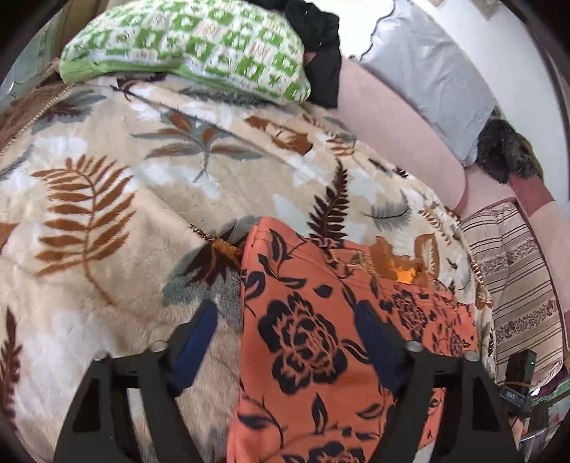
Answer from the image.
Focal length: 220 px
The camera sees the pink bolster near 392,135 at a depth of 49 centimeters.
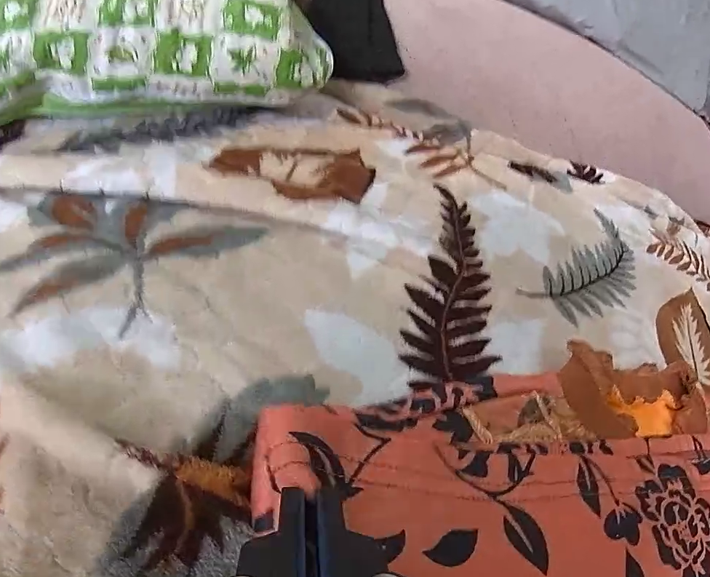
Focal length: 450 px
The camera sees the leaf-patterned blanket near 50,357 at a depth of 17 centimeters.
